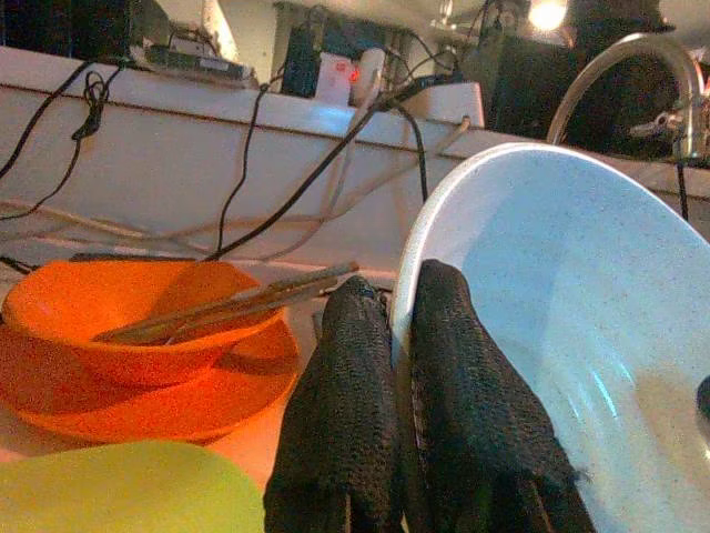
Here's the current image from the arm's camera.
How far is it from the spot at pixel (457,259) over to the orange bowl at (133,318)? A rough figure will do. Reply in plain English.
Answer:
About 350 mm, straight-line.
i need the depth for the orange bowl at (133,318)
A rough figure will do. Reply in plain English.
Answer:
Approximately 402 mm.
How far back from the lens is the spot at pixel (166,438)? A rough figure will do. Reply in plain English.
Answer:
About 281 mm.
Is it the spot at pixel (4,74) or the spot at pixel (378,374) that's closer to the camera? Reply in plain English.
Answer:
Pretty sure it's the spot at pixel (378,374).
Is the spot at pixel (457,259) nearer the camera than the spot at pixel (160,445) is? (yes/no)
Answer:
Yes
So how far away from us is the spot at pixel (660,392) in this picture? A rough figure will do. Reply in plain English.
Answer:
It's roughly 162 mm from the lens.
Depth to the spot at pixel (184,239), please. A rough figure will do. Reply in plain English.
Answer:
It's about 535 mm away.
